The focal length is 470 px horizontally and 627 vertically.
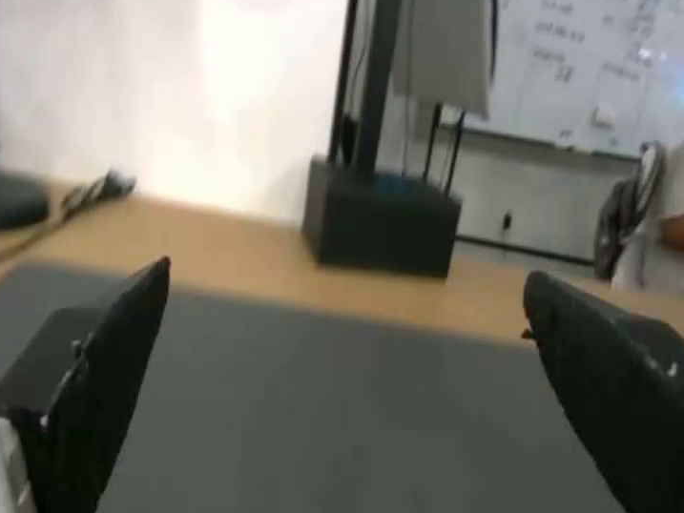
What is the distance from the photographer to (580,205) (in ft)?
10.562

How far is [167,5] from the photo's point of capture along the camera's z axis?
70.5 centimetres

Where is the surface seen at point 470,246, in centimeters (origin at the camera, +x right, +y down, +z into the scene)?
(84.2, -4.6, 312.7)

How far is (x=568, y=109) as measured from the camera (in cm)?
290.0

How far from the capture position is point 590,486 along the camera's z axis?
1.255 ft

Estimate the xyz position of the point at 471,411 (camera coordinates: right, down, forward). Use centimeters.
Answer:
(12.0, 10.8, 43.5)

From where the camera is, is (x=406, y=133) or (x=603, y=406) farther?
(x=406, y=133)

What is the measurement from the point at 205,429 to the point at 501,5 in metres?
2.839

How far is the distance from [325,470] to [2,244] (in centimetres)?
44.4

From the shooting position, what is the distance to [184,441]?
32.5 cm

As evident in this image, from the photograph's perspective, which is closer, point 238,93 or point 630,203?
point 238,93

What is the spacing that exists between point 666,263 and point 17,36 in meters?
2.233

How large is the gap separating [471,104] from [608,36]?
5.022ft

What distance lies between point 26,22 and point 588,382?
857mm

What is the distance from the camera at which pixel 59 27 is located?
2.302 feet

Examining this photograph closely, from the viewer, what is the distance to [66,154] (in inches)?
29.28

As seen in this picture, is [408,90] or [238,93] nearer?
[238,93]

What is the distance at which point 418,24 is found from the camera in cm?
189.1

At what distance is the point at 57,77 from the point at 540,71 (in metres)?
2.727

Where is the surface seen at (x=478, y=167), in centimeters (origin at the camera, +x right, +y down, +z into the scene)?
(88.1, -43.1, 310.9)

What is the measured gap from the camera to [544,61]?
9.272 ft

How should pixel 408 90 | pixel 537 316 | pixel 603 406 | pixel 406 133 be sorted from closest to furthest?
pixel 603 406 < pixel 537 316 < pixel 408 90 < pixel 406 133

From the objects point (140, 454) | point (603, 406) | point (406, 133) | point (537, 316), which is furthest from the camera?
point (406, 133)
